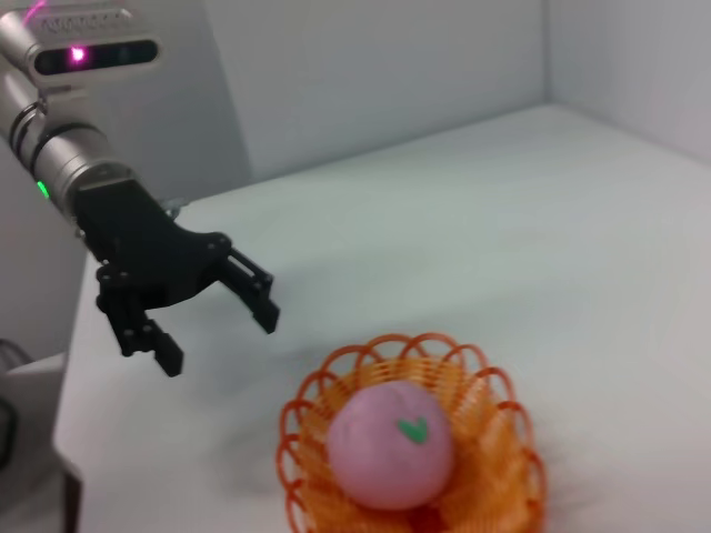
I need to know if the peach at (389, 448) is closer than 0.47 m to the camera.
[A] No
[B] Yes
B
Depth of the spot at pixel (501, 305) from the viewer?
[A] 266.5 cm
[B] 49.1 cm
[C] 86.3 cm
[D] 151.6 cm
B
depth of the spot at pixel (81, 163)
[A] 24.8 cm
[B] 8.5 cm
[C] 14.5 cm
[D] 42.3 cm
D
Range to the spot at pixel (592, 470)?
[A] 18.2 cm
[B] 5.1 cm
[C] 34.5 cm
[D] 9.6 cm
C
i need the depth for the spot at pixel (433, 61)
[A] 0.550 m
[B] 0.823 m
B
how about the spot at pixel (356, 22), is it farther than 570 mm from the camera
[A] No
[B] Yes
B
